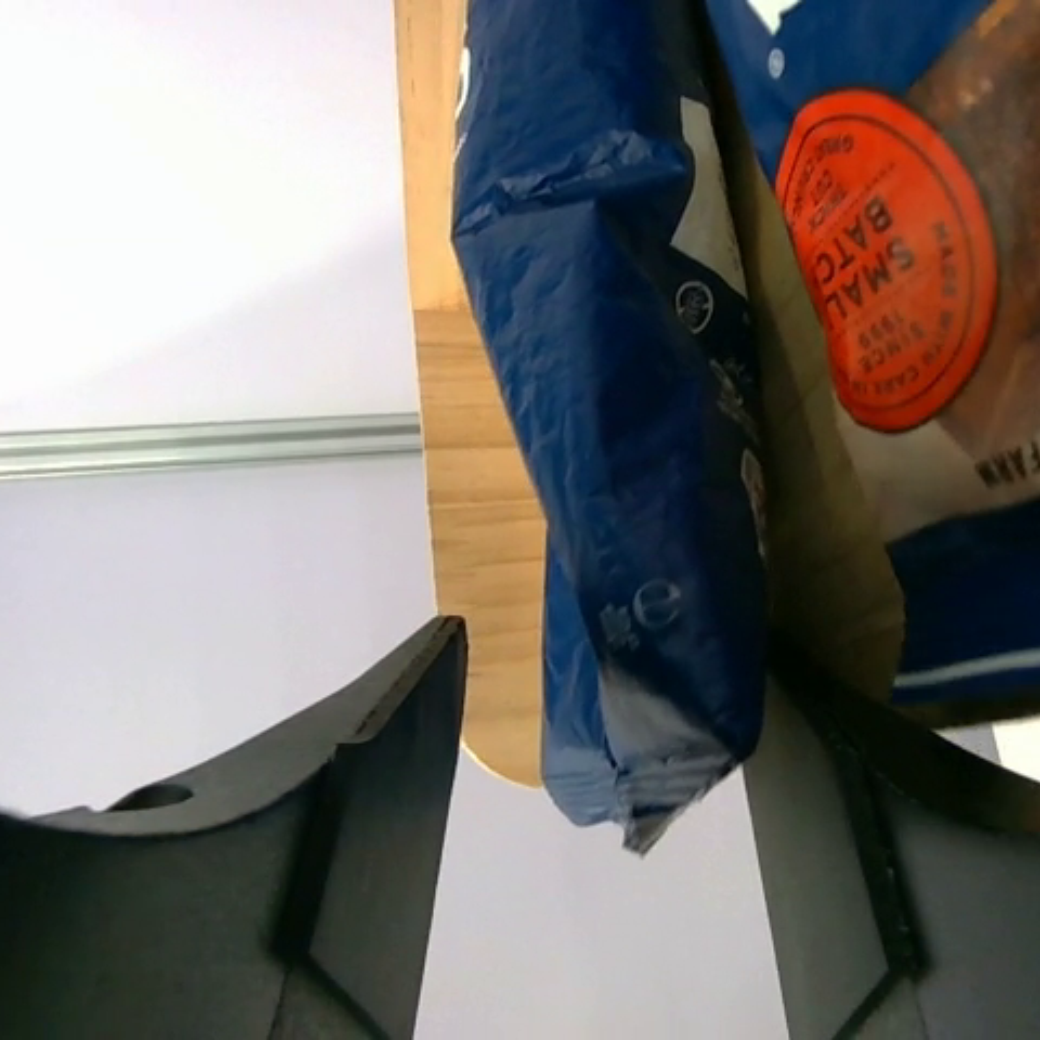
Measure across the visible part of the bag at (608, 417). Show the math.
Real span: about 3.4 cm
Opposite edges: (516, 433), (756, 393)
Span in the image = sqrt((756 - 516)^2 + (433 - 393)^2) = 243 px
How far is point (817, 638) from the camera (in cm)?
12.1
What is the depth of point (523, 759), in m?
0.29
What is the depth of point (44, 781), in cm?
64.1
